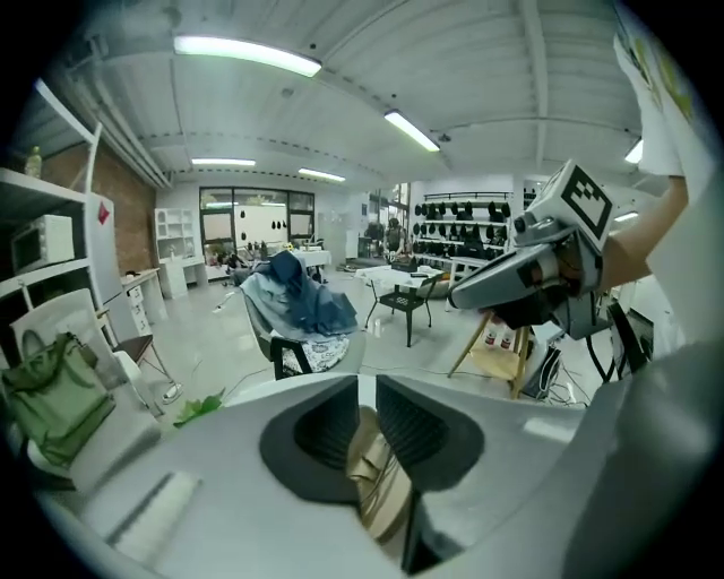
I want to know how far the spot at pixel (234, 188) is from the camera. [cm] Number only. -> 337.0
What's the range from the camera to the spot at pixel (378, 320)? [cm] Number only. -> 203.6
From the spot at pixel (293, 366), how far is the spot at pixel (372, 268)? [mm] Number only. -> 1318
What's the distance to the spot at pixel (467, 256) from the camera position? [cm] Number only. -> 240.3
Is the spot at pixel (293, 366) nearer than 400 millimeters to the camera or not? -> nope
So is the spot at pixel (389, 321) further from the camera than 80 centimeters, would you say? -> yep
